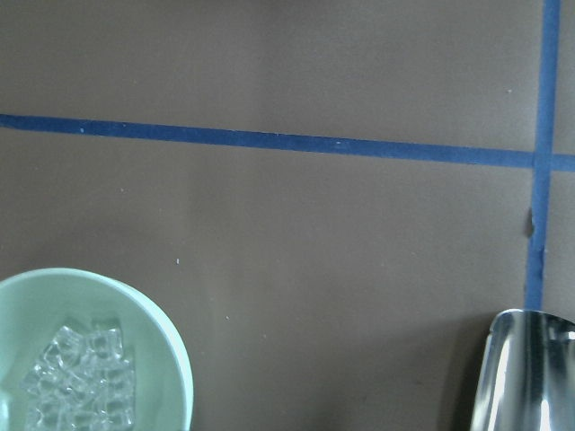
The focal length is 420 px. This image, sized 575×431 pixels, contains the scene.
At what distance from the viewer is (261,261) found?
257 mm

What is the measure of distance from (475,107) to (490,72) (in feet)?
0.078

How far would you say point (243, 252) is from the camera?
0.845ft

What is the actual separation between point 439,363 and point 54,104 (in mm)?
292

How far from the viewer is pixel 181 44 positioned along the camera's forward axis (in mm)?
268

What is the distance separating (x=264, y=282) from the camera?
0.256m

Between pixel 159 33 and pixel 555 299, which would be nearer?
pixel 555 299

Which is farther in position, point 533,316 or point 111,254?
point 111,254

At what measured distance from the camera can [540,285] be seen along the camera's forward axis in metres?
0.245

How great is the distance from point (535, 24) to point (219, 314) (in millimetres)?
264

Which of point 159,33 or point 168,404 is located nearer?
point 168,404

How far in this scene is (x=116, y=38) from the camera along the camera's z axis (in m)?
0.272

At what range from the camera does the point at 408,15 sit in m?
0.260

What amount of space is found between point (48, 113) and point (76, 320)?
0.135 m

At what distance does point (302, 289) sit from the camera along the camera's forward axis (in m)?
0.254

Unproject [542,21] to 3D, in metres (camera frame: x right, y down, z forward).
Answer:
(0.156, -0.119, 0.254)

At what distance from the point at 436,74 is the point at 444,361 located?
0.174 metres

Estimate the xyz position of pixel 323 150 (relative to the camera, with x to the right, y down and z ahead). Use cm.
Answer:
(2.2, -4.0, 25.8)

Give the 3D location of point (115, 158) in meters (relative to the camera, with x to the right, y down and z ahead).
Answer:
(-0.111, -0.036, 0.267)

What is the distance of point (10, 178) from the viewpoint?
0.888ft

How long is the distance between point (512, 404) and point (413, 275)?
0.083m
